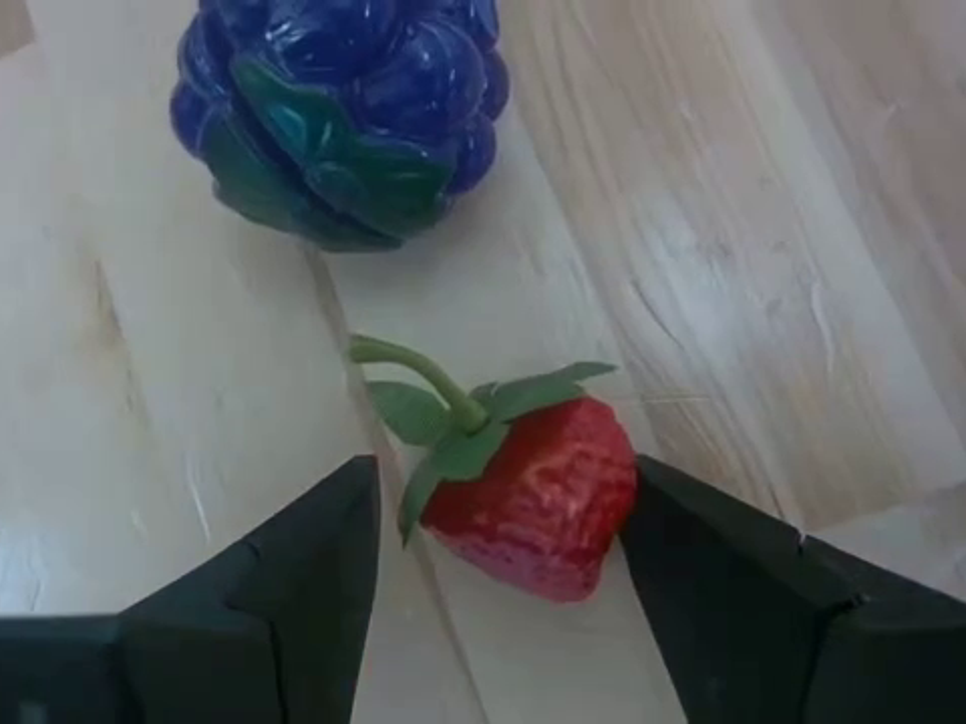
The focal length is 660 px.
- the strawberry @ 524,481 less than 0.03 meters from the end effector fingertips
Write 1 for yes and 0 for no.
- 1
